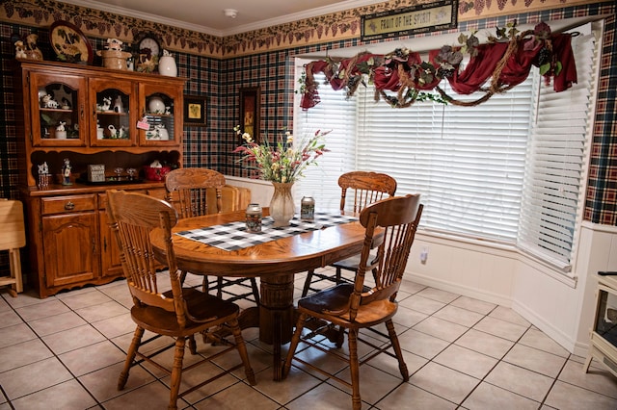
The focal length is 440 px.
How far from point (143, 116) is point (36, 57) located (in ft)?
3.09

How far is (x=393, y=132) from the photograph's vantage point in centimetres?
423

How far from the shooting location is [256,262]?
1961 millimetres

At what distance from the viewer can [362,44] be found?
12.8 feet

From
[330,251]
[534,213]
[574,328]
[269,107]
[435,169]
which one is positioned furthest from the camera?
[269,107]

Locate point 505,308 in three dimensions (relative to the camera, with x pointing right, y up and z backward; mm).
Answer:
(1590, -836, -3527)

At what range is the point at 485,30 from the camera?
322cm

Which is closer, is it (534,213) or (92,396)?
(92,396)

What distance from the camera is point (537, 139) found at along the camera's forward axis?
10.9 feet

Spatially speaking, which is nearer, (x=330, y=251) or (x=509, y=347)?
(x=330, y=251)

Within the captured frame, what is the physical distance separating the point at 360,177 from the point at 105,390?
2200 millimetres

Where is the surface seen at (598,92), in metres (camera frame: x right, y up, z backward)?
(1.78, 0.69, -2.69)

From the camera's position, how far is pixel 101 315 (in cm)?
321

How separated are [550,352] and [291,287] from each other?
173cm

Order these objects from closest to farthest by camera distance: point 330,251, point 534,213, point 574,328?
1. point 330,251
2. point 574,328
3. point 534,213

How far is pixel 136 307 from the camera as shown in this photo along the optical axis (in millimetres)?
2188

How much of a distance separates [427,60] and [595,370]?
271 centimetres

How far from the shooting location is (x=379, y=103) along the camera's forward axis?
4.29 meters

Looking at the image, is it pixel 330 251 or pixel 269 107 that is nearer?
pixel 330 251

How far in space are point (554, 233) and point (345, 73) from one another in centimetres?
211

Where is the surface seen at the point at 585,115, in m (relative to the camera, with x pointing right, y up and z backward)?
(1.80, 0.58, -2.83)

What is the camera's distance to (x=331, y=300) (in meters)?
2.36

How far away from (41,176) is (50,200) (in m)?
0.36
